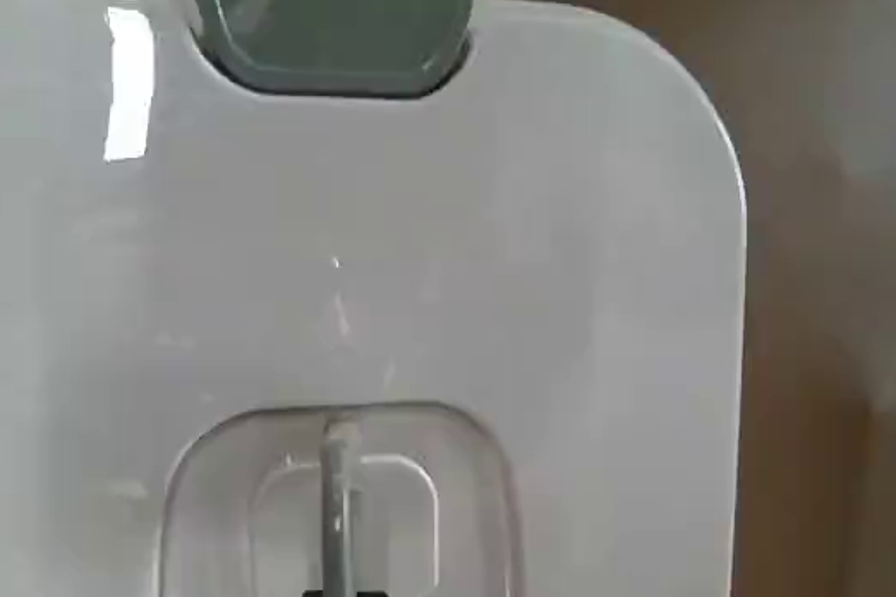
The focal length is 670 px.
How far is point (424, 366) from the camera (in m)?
0.166
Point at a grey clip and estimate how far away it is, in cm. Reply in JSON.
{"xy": [333, 24], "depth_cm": 14.9}
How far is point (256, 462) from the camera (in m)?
0.162
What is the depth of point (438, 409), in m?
0.169
